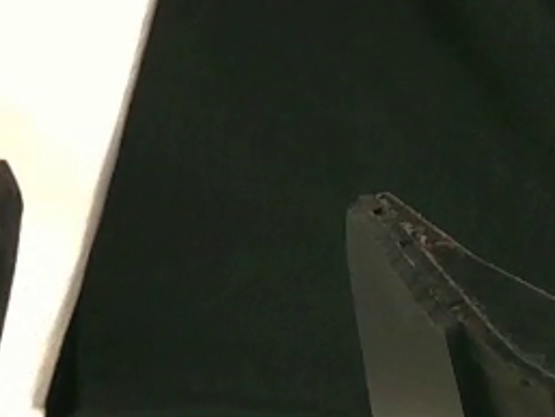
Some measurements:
1. Estimate how far the point at (463, 7) lies from the point at (489, 7) in the physical scene. Use a full sentence.
The direct distance between the point at (489, 7) and the point at (463, 7) works out to 1.1 cm.
2. what depth is the shirt at (469, 9) at
Use a full sentence.
The shirt at (469, 9) has a depth from the camera of 29.5 cm.
3. Compute the depth of the point at (489, 7) in camera coordinates. Use a full sentence.
The z-distance from the camera to the point at (489, 7) is 29.7 cm.
4. how far away is the point at (156, 292) from the camera in this shot
Use a full sentence.
The distance from the camera to the point at (156, 292) is 28.1 cm.
5. camera to the point at (463, 7) distance pls
Use a full sentence.
In camera coordinates, the point at (463, 7) has a depth of 29.4 cm.
6. Can you tell how far the point at (355, 9) is from the camera? Use a full sentence.
The camera is separated from the point at (355, 9) by 28.0 cm.
